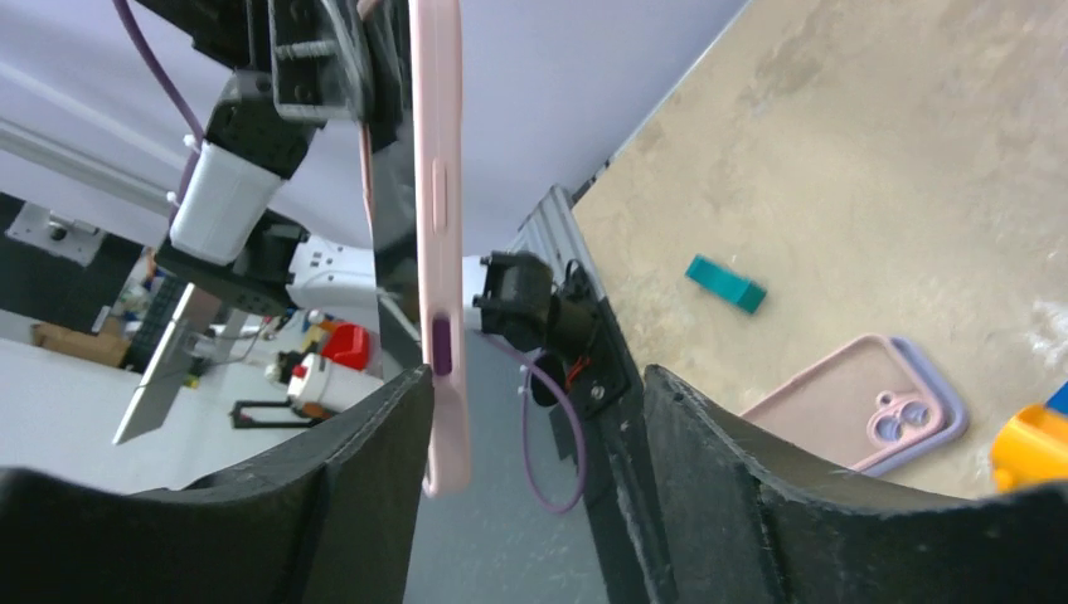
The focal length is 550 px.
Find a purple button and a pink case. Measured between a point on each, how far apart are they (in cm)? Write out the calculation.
Purple button: pixel (438, 327), depth ≈ 14.8 cm
Pink case: pixel (858, 399), depth ≈ 36.9 cm
Gap across the image ≈ 24.9 cm
Depth gap = 36.9 − 14.8 = 22.1 cm
Total distance = √(gap across the image² + depth gap²) = √(24.9² + 22.1²) = 33.3 cm
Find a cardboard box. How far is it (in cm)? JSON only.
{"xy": [101, 349], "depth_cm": 256.4}
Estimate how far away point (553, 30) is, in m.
0.688
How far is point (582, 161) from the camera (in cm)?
81.8
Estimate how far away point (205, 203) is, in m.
0.421
